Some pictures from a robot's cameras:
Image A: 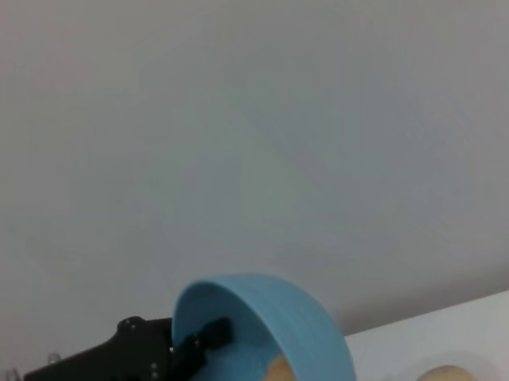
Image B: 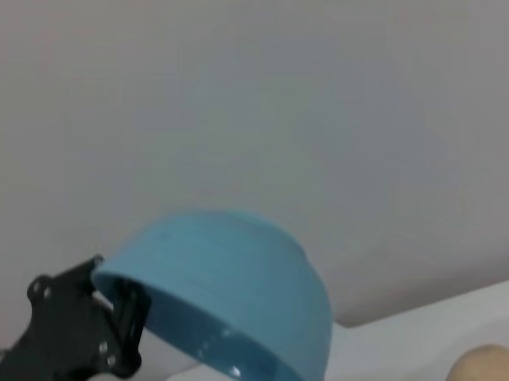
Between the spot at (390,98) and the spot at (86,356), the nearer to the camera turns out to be the spot at (86,356).
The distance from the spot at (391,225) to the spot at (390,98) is 0.130 m.
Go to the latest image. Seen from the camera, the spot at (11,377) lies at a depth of 0.354 m.
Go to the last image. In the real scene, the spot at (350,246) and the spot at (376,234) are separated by 0.033 m, point to point.
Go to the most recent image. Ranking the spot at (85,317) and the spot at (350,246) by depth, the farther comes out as the spot at (350,246).
